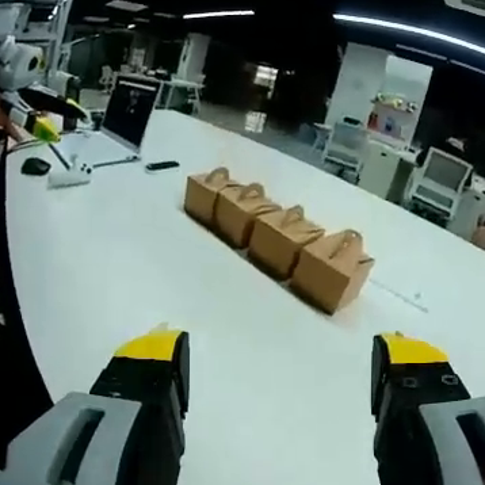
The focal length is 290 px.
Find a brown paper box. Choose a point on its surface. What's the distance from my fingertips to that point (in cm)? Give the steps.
Where the fingertips would meet: at (304, 318), depth ≈ 12.8 cm
Brown paper box: at (332, 271), depth ≈ 42.4 cm
Forward = object depth - fingertip depth = 42.4 - 12.8 = 29.6 cm
Right of the fingertips ≈ 6.8 cm
Down from the fingertips ≈ 5.1 cm
Straight-line distance = √(forward² + right² + down²) = √(29.6² + 6.8² + 5.1²) = 30.8 cm
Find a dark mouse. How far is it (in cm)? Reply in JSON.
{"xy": [37, 165], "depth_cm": 55.7}
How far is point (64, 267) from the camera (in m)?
0.349
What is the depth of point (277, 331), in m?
0.380
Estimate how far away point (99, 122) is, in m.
1.136
